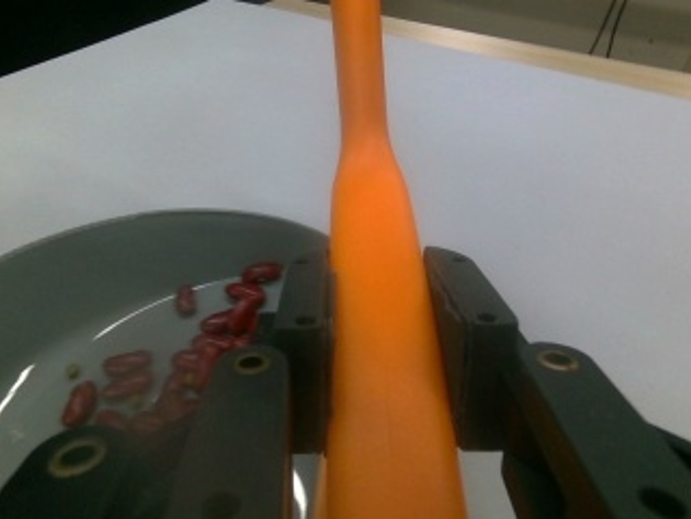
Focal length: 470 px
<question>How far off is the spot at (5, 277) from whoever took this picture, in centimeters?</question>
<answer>16.5</answer>
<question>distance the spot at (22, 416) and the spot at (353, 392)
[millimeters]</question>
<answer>137</answer>
